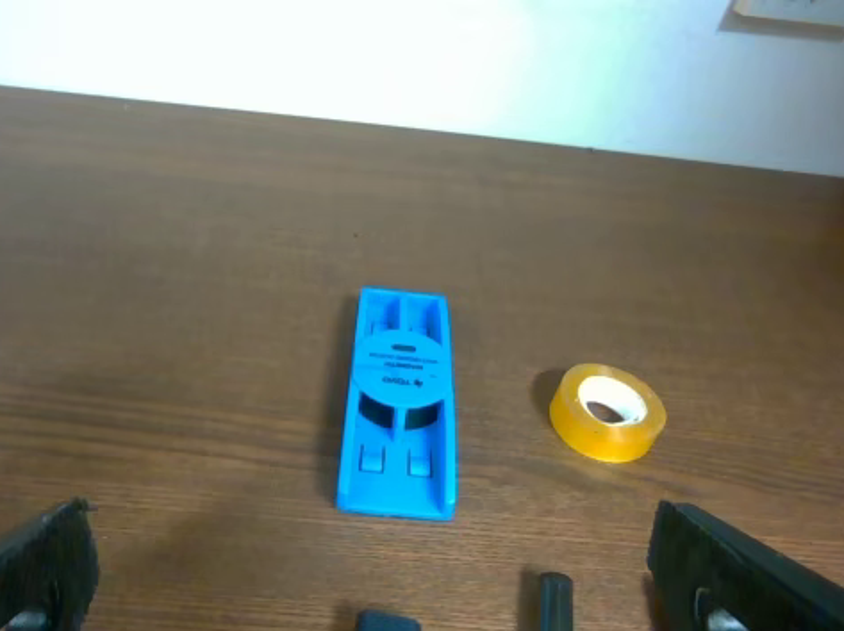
Relative to my fingertips, how far to the side is the small yellow tape roll located at (x=616, y=442)? Measure in metres. 0.119 m to the right
How far from the tips of my gripper is the blue plastic case located at (x=397, y=453)? Measure in metres. approximately 0.184 m
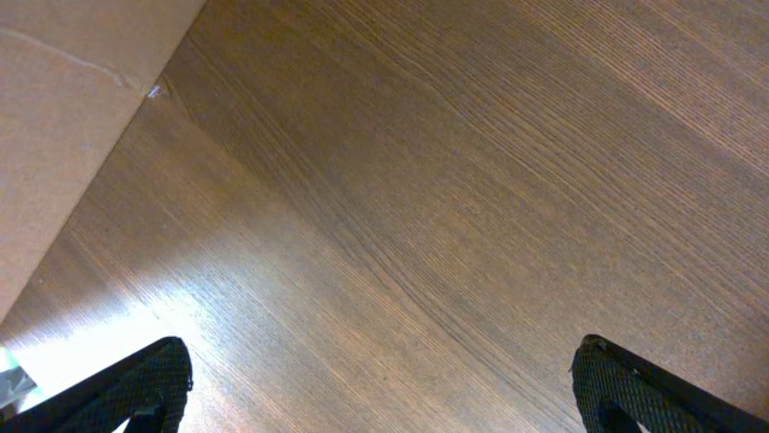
Relative to my fingertips, how far to the side is the cardboard located at (x=87, y=48)? Measure in metres. 0.281 m to the left
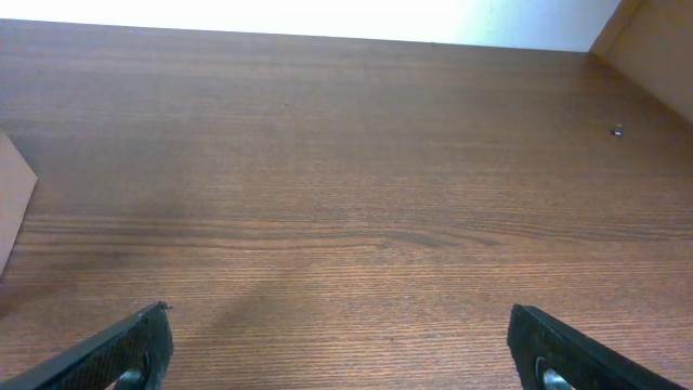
Relative to my fingertips, how far to the side is the cardboard located at (x=17, y=178)? Measure in metres. 0.257 m to the left
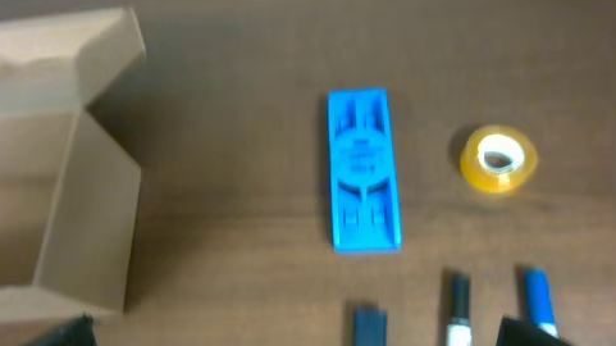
Relative to my fingertips, how far to the side is the cardboard located at (x=18, y=178)? Measure in metres. 0.269 m to the left
